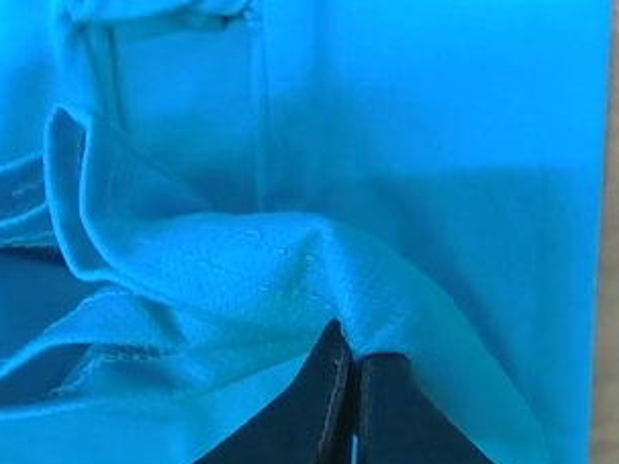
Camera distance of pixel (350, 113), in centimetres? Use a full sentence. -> In camera coordinates, pixel (350, 113) has a depth of 24.0 centimetres.
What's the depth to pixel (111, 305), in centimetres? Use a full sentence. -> The z-distance from the camera to pixel (111, 305) is 15.4 centimetres.
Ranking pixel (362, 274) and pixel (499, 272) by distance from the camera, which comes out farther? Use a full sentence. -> Between pixel (362, 274) and pixel (499, 272), the more distant from the lens is pixel (499, 272).
